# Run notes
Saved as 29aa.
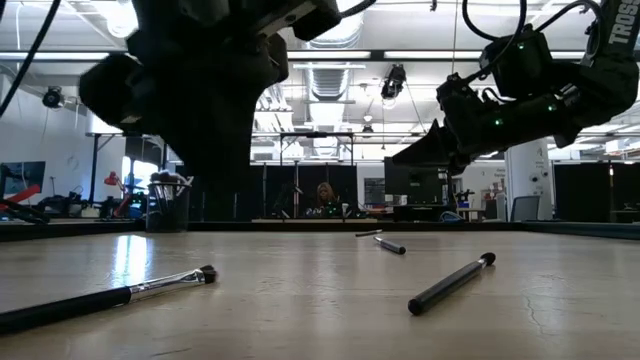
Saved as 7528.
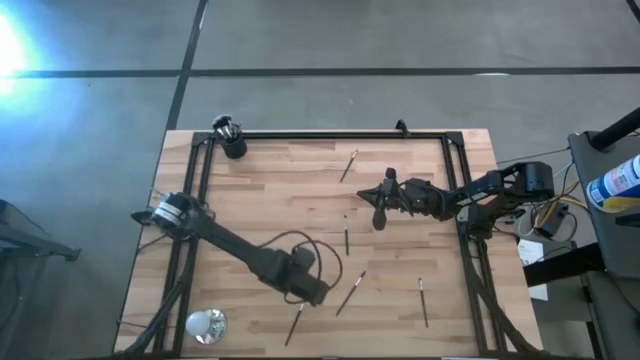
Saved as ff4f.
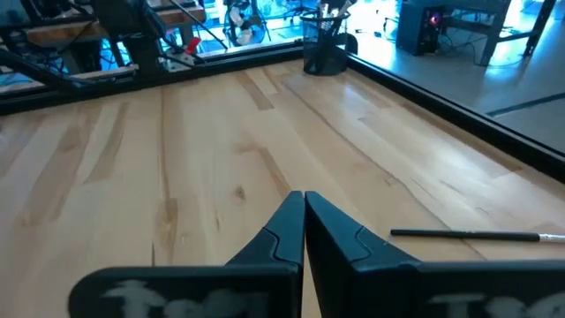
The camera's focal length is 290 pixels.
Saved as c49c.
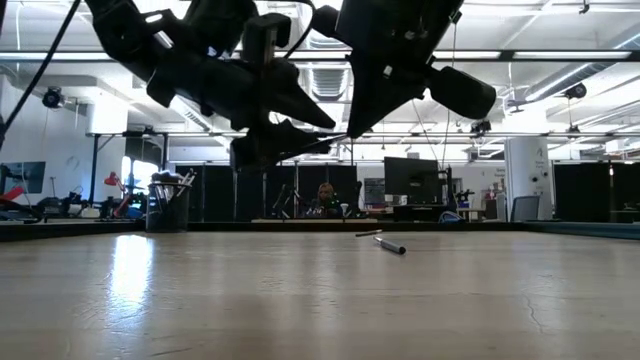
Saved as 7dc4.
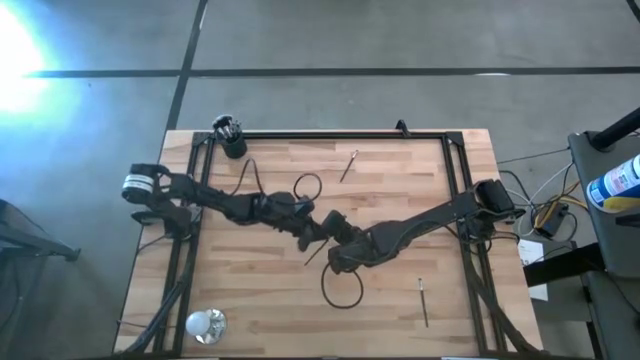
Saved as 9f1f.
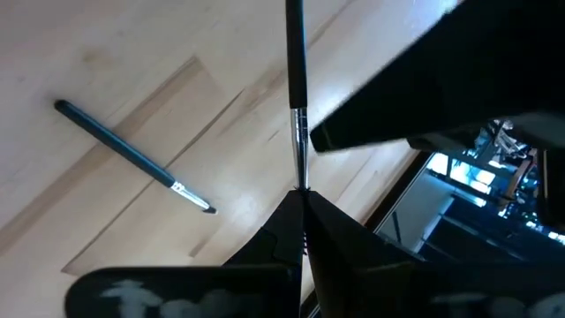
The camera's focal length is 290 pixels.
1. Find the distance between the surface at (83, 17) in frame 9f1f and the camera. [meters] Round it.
0.13 metres
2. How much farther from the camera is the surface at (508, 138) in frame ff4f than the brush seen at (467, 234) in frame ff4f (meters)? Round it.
0.08 metres
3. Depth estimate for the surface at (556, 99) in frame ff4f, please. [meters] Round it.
2.06 metres
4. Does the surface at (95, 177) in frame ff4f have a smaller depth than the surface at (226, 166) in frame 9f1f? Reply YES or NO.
NO
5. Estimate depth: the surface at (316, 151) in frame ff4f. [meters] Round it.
0.33 metres
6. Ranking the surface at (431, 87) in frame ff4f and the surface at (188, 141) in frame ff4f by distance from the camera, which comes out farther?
the surface at (431, 87) in frame ff4f
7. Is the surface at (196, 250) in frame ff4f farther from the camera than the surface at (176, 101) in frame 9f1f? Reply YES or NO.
YES
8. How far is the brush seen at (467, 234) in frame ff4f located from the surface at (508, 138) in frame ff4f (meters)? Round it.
0.15 metres
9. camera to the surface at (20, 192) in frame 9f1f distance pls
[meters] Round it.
0.15 metres
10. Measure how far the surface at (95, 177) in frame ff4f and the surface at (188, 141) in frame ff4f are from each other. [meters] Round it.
0.11 metres
